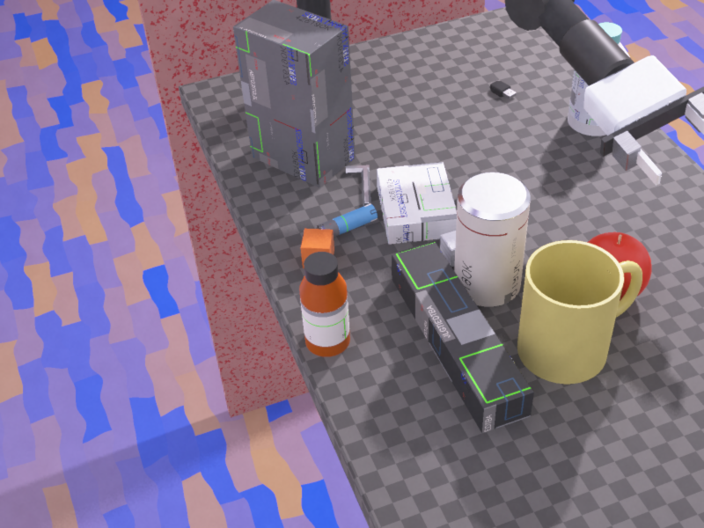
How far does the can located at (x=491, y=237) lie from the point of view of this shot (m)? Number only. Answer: 0.87
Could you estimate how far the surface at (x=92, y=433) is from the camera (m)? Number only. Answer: 1.96
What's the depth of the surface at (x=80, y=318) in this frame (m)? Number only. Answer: 2.19
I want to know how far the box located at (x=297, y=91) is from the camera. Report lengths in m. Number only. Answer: 1.01
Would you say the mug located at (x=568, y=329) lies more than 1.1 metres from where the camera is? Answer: nope
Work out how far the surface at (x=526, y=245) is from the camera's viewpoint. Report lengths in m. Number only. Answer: 1.00
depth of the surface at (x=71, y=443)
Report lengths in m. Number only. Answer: 1.94
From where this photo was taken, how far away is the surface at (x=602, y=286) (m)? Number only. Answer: 0.87
